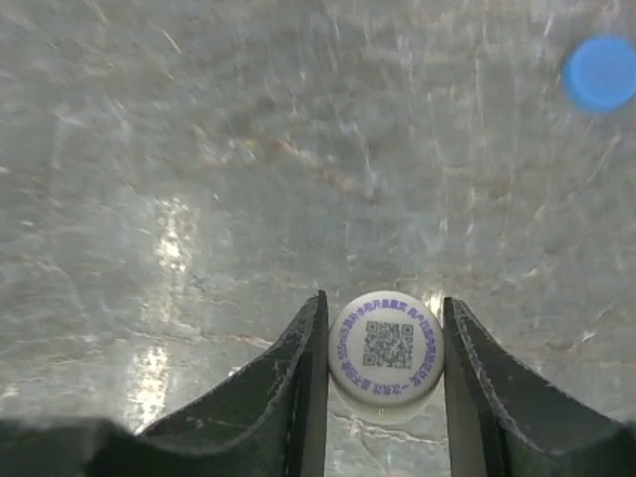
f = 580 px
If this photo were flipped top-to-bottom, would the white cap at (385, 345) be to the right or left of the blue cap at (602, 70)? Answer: left
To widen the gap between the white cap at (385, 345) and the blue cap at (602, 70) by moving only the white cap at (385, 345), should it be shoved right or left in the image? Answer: left
